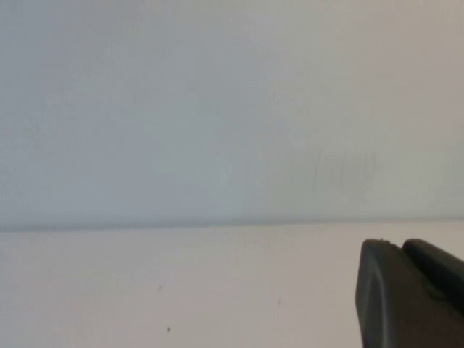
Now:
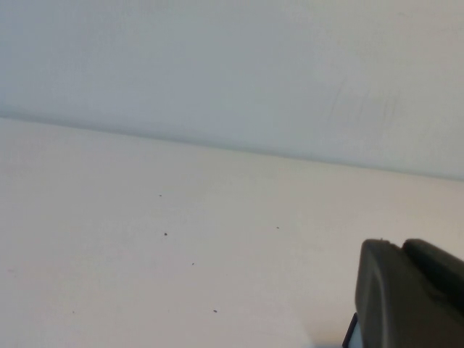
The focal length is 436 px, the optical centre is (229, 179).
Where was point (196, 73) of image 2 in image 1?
[184, 168]
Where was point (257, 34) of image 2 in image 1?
[234, 125]
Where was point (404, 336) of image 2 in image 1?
on the gripper
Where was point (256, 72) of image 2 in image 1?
[239, 158]
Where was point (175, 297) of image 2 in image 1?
out of view
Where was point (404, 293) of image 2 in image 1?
on the gripper
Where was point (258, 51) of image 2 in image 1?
[237, 140]
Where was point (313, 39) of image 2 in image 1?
[286, 122]
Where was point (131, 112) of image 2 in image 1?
[127, 213]
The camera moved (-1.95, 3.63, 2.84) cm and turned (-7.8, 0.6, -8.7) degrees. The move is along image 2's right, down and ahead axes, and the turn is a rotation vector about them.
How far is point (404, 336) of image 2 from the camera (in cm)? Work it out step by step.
In image 1: it moves with the camera, so can't triangulate
Depth ≈ 6.9 cm
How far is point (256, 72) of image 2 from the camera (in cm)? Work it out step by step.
In image 1: (239, 158)
Lens distortion: small
Corrected for the turn = (239, 158) rotated by (7.8, -0.6, 8.7) degrees = (242, 99)
Parallax in y = 99 - 72 = 27 px
Pixels from centre = 99 - 179 = -80 px
Depth = (focal length * move down - pixels from centre * move ahead) / parallax = (436 * 3.63 - (-80) * 2.84) / 27 = (1582.68 - (-227.2)) / 27 = 1809.88 / 27 = 67.0 cm
